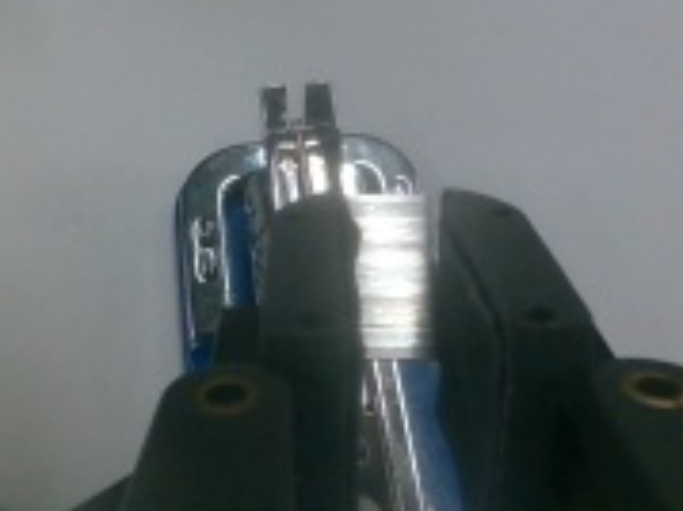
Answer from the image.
The camera is separated from pixel (x=528, y=326) by 3.1 inches.
From where the picture was taken, pixel (x=402, y=379) is about 5.6 inches away.
Looking at pixel (x=562, y=356) and pixel (x=551, y=219), the camera sits closer to pixel (x=562, y=356).
Taking depth into account, pixel (x=253, y=333) and pixel (x=330, y=28) are 6.1 inches apart.
Measured from the camera, pixel (x=330, y=28) is 8.9 inches away.
Pixel (x=173, y=78) appears at a camera distance of 8.5 inches.
Looking through the camera, pixel (x=253, y=333) is about 3.5 inches away.
distance from pixel (x=551, y=219) to pixel (x=173, y=78) is roughly 4.0 inches
